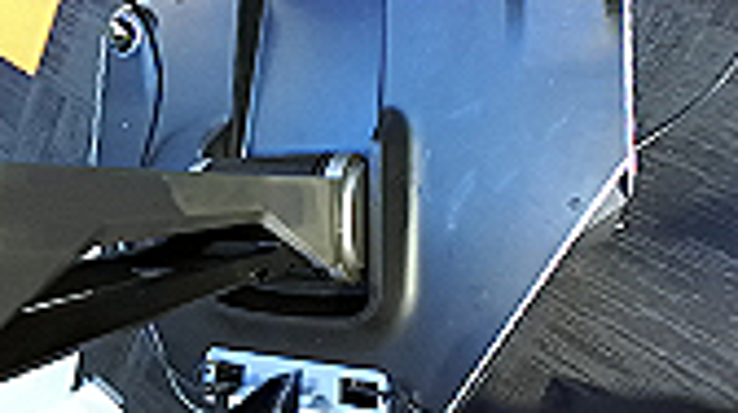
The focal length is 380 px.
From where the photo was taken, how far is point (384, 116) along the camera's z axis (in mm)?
416

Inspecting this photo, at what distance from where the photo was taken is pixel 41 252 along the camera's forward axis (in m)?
0.14

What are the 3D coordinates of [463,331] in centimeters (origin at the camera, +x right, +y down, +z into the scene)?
(10.6, 12.3, 38.6)

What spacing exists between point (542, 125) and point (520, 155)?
0.117ft

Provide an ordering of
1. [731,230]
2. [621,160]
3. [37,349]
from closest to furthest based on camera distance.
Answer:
1. [37,349]
2. [621,160]
3. [731,230]

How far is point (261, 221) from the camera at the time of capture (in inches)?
10.45

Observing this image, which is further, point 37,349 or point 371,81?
point 371,81

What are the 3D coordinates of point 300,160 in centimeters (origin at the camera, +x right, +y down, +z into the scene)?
(-5.6, -4.9, 37.6)

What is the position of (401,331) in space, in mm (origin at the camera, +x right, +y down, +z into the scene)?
(46, 128, 403)

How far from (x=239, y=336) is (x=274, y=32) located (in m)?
0.40

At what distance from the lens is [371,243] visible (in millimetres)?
388

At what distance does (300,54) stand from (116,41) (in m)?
0.27

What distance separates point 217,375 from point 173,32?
0.46 meters

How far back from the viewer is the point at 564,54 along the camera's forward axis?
37.0 cm

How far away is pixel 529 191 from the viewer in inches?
14.74

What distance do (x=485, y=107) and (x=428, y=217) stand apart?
12.6 centimetres

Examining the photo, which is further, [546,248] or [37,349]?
[546,248]

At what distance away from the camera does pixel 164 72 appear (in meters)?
0.53

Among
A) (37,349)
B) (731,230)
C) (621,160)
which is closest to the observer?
(37,349)

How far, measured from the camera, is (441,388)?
39.1cm

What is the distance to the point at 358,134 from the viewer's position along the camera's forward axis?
0.46 metres

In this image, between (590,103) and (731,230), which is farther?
(731,230)

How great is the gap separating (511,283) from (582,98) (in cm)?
18.9
